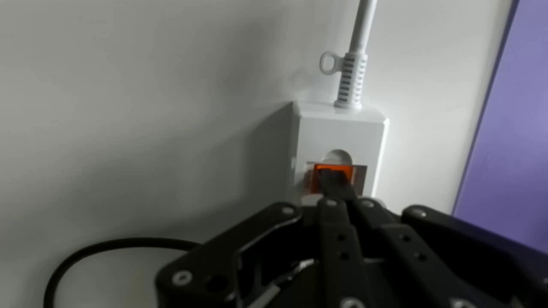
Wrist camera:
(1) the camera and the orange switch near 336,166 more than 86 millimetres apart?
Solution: yes
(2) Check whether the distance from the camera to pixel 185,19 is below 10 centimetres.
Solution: no
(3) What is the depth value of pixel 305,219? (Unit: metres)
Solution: Roughly 0.125 metres.
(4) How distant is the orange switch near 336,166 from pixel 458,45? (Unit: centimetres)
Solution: 10.2 centimetres or so.
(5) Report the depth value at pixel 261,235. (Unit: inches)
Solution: About 4.1 inches from the camera.
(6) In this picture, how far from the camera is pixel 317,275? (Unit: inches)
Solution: It's roughly 3.5 inches from the lens.
